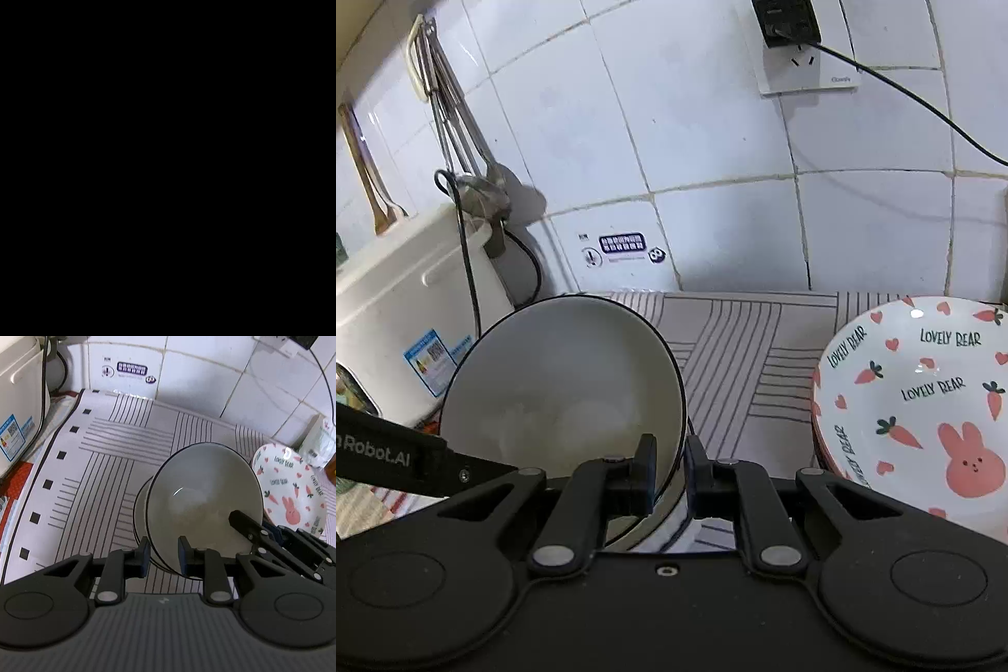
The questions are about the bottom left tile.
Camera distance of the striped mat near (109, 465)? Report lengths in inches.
Its depth is about 11.5 inches.

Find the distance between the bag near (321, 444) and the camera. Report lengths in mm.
Approximately 325 millimetres.

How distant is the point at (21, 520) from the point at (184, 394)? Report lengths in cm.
Roughly 38.0 centimetres in a straight line.

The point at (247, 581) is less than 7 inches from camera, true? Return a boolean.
true

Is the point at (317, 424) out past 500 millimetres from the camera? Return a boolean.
false

